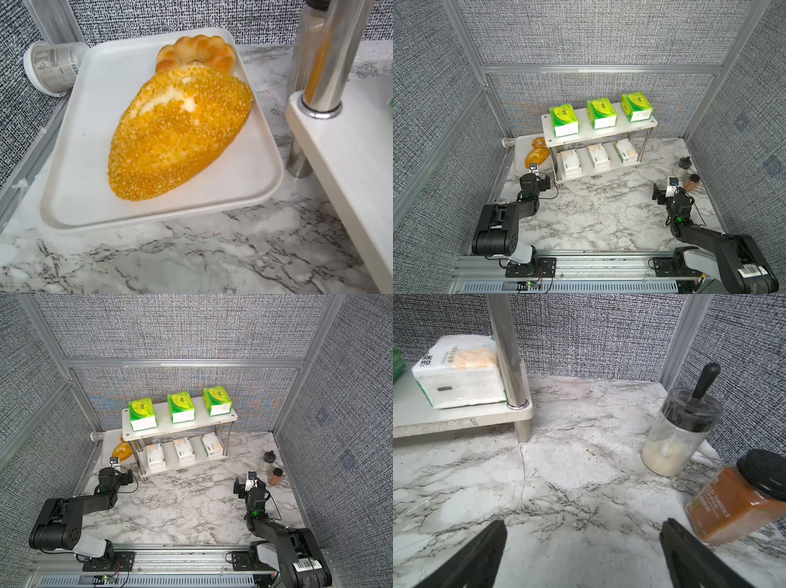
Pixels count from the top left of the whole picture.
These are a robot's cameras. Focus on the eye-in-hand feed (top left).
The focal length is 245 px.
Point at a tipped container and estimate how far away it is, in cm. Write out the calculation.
Position in the image: (52, 66)
Edge pixels: (25, 53), (77, 72)
Apparent size = √((77 - 25)² + (72 - 53)²) = 55 px
True size ≈ 7.4 cm
Depth = focal length · true size / apparent size = 245 · 7.4 / 55 = 33.0 cm
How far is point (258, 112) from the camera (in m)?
0.26
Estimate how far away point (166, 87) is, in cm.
21.2
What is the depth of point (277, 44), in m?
0.36
